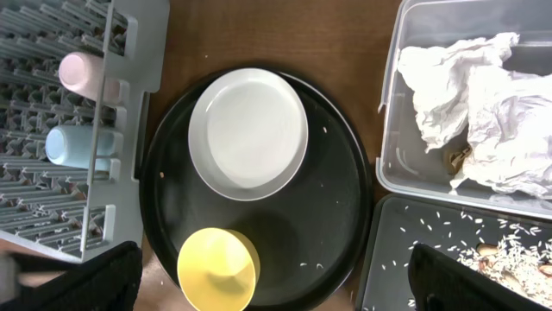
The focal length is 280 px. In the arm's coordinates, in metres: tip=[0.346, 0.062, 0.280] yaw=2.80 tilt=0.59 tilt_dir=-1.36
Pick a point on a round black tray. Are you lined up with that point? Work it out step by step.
Round black tray: pixel (305, 225)
Where the gripper would land: (347, 194)
Error right in the image ≈ -0.056 m
Error up in the image ≈ -0.043 m
Image right, in the arm's axes = (cos(yaw), sin(yaw)) = (cos(2.80), sin(2.80)) = (-0.942, 0.335)
Image up, in the arm's axes = (-sin(yaw), cos(yaw)) = (-0.335, -0.942)
Move = error right × image right + error up × image up = -0.056 × (-0.942, 0.335) + (-0.043) × (-0.335, -0.942) = (0.067, 0.022) m
New position = tip + move = (0.346, 0.062) + (0.067, 0.022) = (0.413, 0.084) m
Length of the move = √(0.067² + 0.022²) = 0.071 m
Lined up (within 0.02 m)? 0.071 ≥ 0.02, so no
